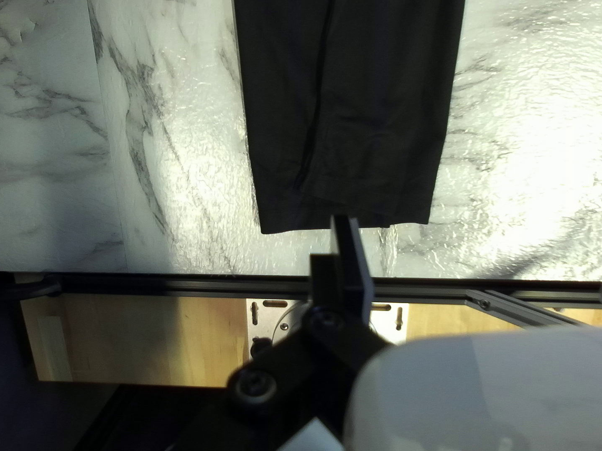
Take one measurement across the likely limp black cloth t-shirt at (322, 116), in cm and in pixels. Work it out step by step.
Physical span ~ 19.7 cm
Edges: (246, 116), (447, 116)
Apparent span = 447 - 246 = 201 px
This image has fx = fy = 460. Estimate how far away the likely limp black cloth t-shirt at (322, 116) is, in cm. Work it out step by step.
Depth = focal length * physical span / apparent span = 460 * 19.7 / 201 = 45.1 cm
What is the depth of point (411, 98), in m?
0.441
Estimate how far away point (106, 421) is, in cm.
84.5
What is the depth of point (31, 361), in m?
0.629
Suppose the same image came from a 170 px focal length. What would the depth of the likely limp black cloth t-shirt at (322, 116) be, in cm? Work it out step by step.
Depth = focal length * physical span / apparent span = 170 * 19.7 / 201 = 16.7 cm
